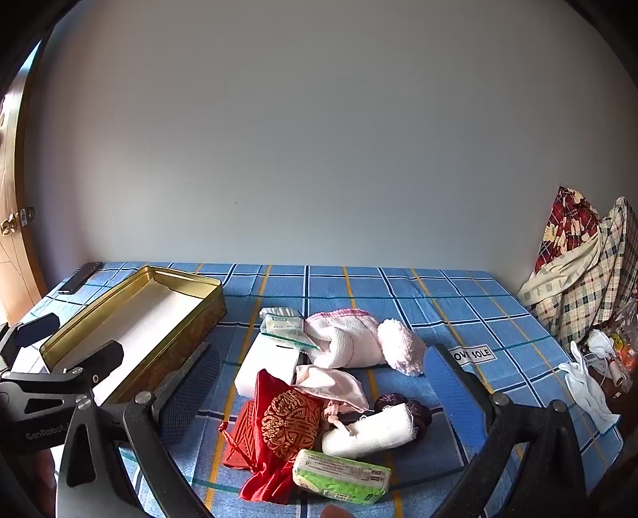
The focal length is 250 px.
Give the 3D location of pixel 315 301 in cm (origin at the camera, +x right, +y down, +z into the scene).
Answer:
(-1.1, 4.4, 40.7)

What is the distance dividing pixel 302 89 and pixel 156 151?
0.33 metres

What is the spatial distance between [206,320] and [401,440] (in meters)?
0.28

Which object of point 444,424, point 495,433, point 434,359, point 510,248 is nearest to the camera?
point 495,433

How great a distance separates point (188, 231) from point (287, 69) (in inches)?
15.51

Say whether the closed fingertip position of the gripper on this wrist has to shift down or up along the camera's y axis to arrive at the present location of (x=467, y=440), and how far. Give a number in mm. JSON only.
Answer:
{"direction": "down", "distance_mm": 19}

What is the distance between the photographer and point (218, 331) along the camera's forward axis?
1.059ft

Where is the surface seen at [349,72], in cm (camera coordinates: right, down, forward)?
(5.1, -37.9, 34.2)

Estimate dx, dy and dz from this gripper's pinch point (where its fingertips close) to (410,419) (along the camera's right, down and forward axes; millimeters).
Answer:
(68, 77, 29)

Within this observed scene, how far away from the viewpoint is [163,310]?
0.34 metres

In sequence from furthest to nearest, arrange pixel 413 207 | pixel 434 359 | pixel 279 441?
1. pixel 413 207
2. pixel 279 441
3. pixel 434 359

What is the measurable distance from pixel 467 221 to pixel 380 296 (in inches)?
11.58

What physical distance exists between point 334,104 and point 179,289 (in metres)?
0.44

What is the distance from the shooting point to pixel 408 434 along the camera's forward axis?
0.15 metres

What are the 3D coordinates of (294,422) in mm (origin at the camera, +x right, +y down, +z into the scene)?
(-22, 119, 171)

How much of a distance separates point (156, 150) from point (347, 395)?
563 millimetres

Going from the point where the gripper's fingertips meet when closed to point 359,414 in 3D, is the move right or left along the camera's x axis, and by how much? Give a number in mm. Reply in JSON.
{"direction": "right", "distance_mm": 35}

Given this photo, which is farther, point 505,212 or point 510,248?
point 510,248

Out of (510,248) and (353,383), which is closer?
(353,383)

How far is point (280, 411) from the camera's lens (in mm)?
173

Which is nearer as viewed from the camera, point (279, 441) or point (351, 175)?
point (279, 441)

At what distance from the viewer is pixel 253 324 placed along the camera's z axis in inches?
13.58

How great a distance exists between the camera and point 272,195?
45.5 cm

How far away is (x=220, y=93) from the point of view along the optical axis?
0.35 m

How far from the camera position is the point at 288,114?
382mm

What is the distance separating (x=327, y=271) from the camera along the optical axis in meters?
0.50

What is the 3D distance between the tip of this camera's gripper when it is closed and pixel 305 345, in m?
0.14
